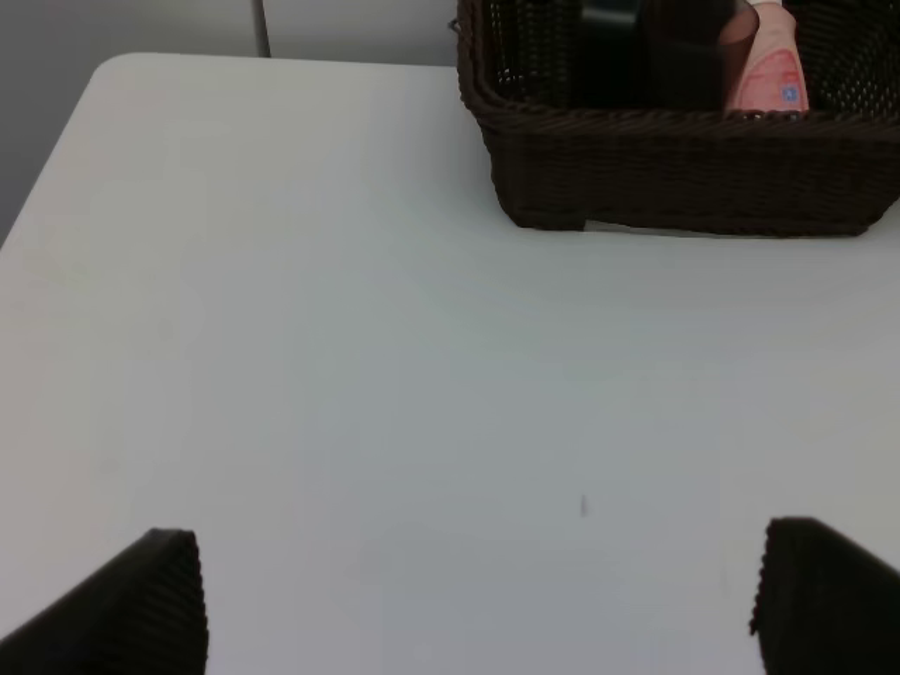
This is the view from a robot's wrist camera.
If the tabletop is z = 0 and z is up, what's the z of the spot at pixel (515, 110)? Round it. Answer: 10 centimeters
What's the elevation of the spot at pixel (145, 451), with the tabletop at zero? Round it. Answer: 0 centimeters
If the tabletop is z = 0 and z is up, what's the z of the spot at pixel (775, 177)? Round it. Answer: 6 centimeters
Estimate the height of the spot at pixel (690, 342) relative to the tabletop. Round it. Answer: 0 centimeters
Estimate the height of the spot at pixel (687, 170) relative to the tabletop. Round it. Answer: 6 centimeters
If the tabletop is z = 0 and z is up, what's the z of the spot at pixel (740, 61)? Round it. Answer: 7 centimeters
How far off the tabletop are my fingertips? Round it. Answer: 26 centimeters
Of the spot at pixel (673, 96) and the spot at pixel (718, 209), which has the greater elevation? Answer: the spot at pixel (673, 96)
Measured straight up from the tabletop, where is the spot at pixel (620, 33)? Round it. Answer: 10 centimeters
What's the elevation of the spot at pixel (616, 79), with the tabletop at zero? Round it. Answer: 7 centimeters
